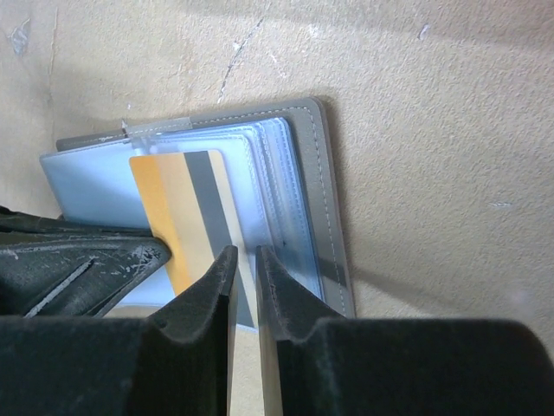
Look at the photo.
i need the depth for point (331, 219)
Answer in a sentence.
Point (331, 219) sits about 13.7 centimetres away.
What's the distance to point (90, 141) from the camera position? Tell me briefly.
Looks like 19.8 centimetres.
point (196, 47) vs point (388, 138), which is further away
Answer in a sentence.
Point (196, 47) is the more distant one.
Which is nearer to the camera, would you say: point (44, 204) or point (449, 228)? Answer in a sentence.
Pretty sure it's point (449, 228).
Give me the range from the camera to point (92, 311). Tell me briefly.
Looks like 17.2 centimetres.
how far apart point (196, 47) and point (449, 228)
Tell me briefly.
About 11.3 centimetres, straight-line.
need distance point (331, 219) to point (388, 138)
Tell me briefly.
Approximately 3.4 centimetres.
